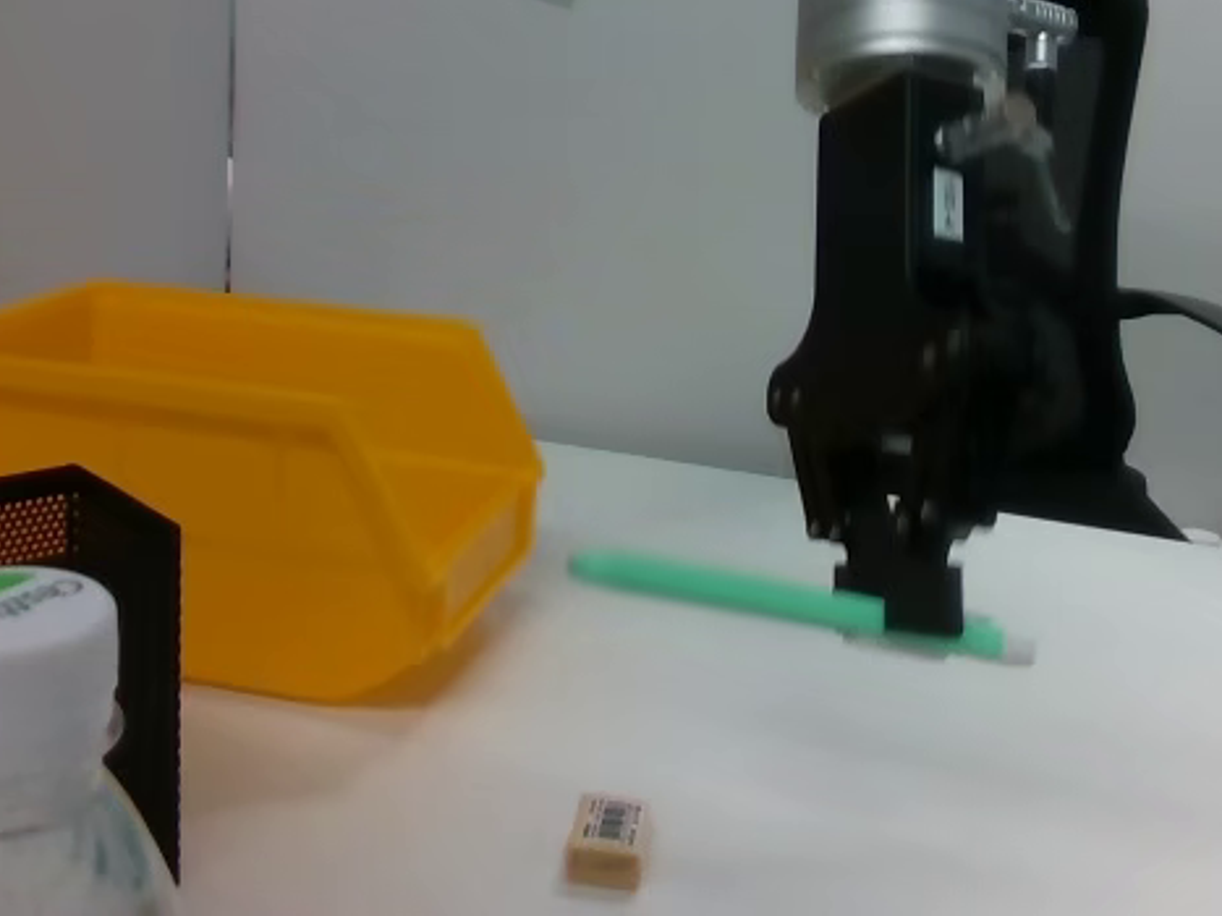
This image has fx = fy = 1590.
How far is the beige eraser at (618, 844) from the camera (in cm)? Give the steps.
Physical size ≈ 2.3 cm
Endpoints: (570, 837), (647, 849)
Size in the image = √((647 − 570)² + (849 − 837)²) = 78 px
Distance = focal length × physical size ÷ size in the image = 1590 × 2.3 ÷ 78 = 46.9 cm
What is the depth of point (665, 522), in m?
0.793
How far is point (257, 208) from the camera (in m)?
0.972
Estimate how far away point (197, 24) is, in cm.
90.7
